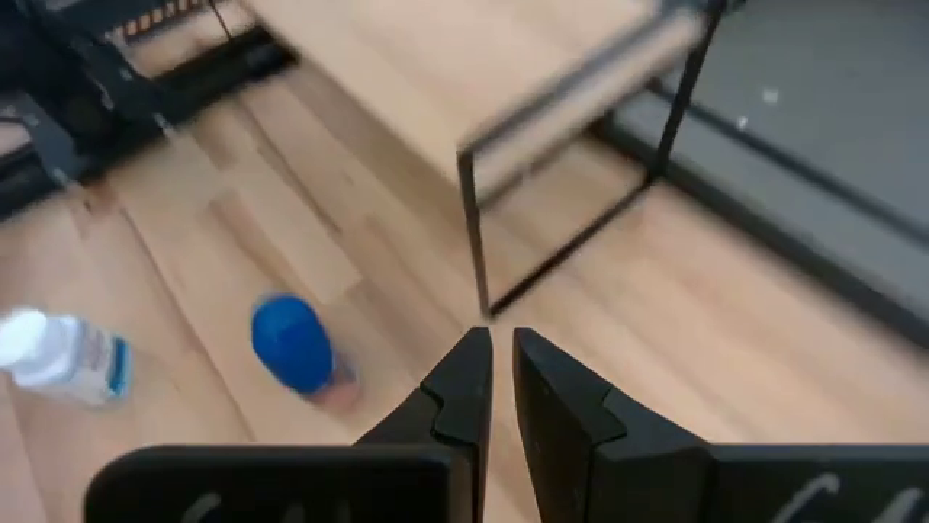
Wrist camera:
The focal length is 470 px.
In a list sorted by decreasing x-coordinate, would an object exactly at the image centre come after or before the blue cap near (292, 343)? before
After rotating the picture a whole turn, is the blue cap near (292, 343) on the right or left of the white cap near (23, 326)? right
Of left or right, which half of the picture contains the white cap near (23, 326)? left
